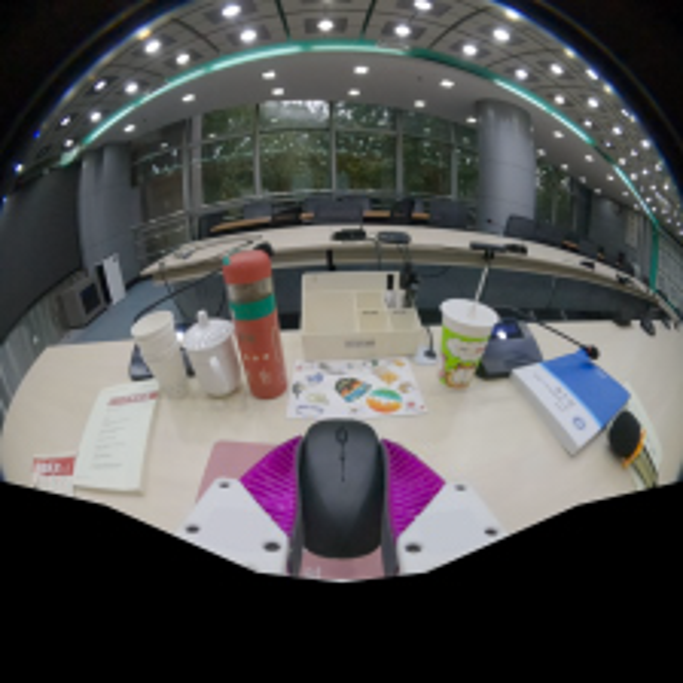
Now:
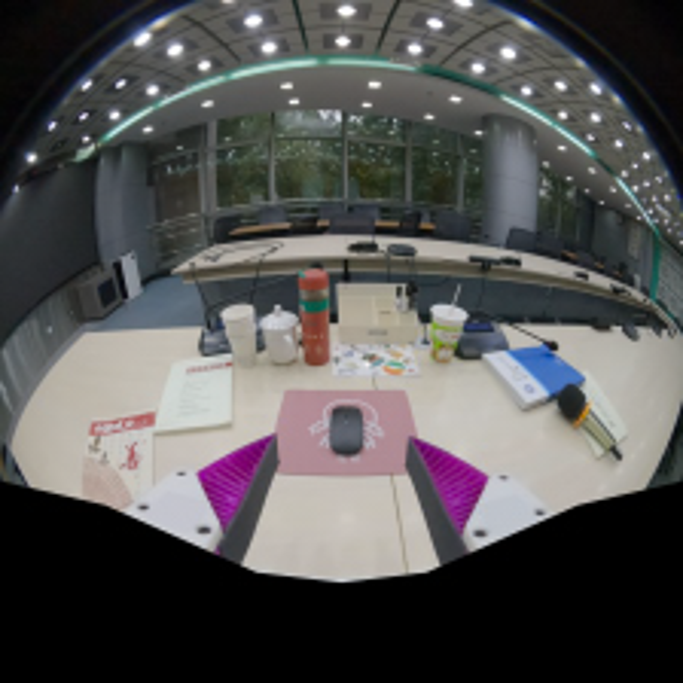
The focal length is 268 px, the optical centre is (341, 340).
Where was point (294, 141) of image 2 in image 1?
[280, 135]
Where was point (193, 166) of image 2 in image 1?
[179, 164]
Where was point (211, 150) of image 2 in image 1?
[196, 147]
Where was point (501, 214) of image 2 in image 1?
[498, 202]
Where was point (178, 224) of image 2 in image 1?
[160, 223]
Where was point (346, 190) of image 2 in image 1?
[334, 181]
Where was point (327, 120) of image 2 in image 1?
[316, 114]
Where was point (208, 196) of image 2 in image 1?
[193, 194]
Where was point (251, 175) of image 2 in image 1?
[240, 172]
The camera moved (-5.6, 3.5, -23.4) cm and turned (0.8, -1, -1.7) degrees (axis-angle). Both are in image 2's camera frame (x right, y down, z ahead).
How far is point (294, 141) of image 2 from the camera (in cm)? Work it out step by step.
In image 1: (280, 135)
Lens distortion: too large to triangulate
Depth ≈ 391.4 cm
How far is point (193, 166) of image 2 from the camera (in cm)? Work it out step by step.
In image 1: (179, 164)
Lens distortion: too large to triangulate
Depth ≈ 360.4 cm
